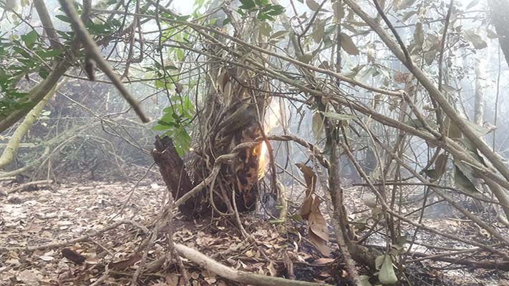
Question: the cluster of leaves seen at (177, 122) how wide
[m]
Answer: 0.189 m.

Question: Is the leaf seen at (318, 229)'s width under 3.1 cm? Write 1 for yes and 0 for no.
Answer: 0

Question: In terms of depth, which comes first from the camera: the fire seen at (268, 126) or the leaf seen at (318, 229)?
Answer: The leaf.

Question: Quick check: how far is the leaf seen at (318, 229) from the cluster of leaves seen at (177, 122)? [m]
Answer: 0.859 m.

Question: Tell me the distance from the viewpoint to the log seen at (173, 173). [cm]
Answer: 241.5 cm.

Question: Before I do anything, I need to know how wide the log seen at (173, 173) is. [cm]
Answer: 11.9 cm.

